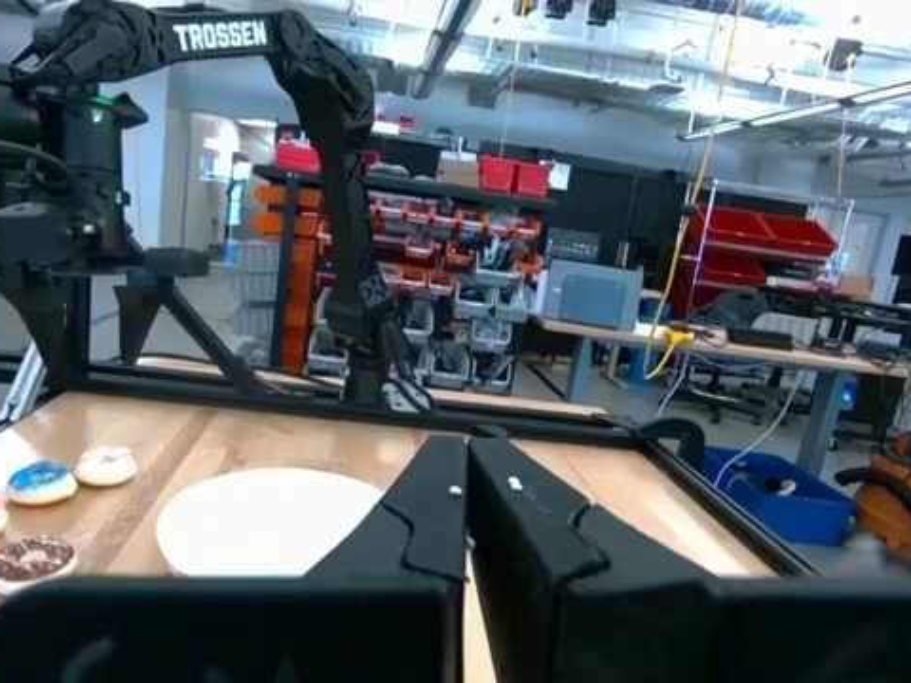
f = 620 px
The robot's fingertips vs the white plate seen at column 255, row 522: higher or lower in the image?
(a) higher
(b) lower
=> a
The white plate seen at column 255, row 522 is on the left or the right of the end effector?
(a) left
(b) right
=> a
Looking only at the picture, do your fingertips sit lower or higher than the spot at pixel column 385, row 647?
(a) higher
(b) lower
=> a
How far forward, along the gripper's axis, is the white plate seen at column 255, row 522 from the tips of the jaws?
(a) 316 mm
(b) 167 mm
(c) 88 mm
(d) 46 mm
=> a
